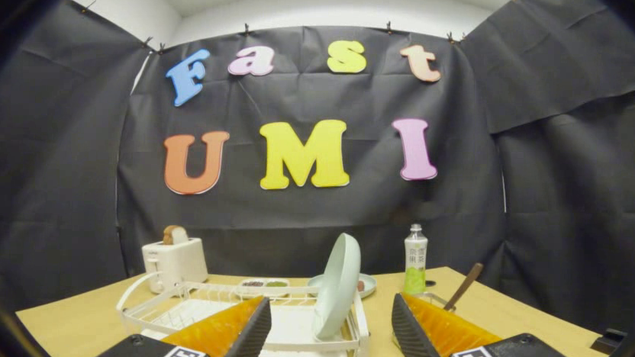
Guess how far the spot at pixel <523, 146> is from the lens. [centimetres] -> 75.7
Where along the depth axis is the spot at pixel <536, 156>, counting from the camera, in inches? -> 27.0
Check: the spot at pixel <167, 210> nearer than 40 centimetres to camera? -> No.
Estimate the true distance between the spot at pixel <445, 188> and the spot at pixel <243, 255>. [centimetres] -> 86.3
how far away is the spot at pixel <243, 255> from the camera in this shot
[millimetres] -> 866
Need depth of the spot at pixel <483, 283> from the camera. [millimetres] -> 794
